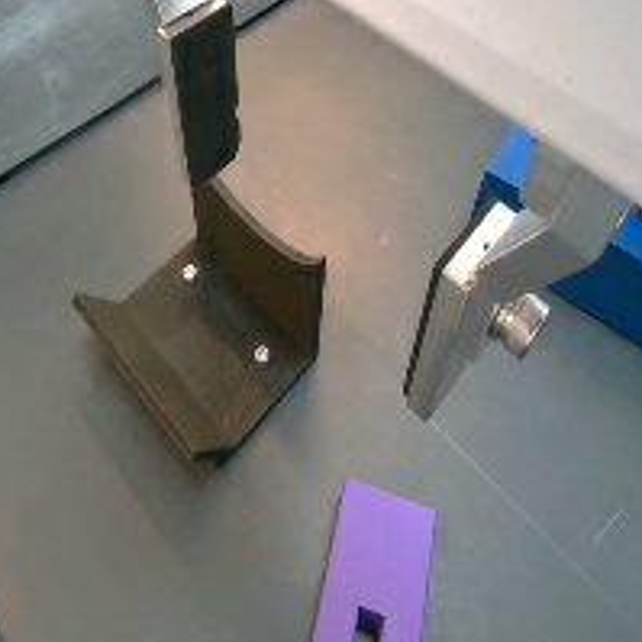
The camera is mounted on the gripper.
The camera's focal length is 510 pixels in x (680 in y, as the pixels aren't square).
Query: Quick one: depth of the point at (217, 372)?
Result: 0.324 metres
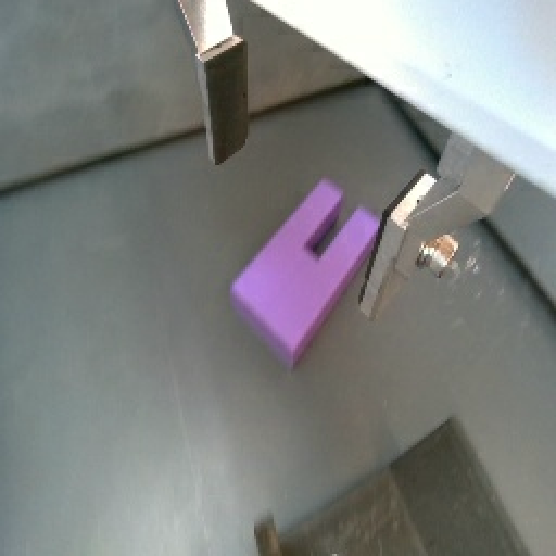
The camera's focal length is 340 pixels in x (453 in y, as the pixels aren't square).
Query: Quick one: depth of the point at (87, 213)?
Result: 0.268 metres
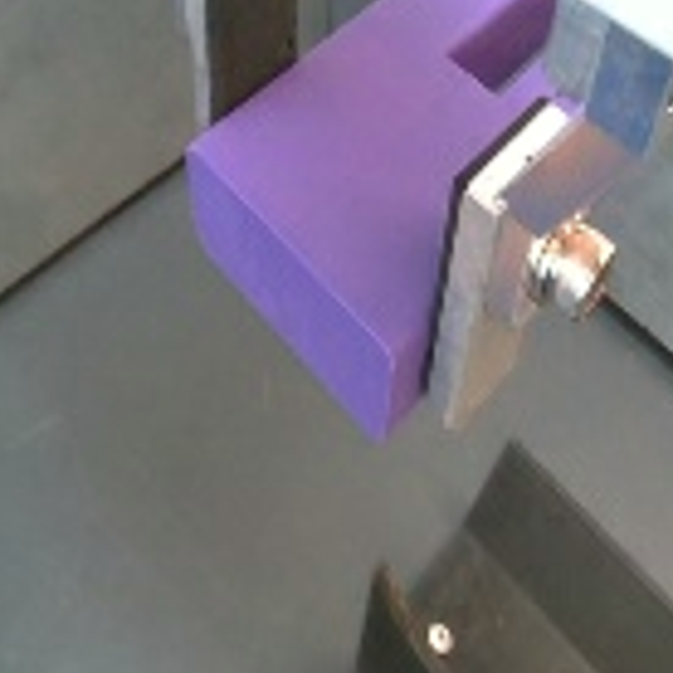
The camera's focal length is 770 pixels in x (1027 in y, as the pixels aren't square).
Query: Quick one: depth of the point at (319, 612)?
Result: 0.356 metres
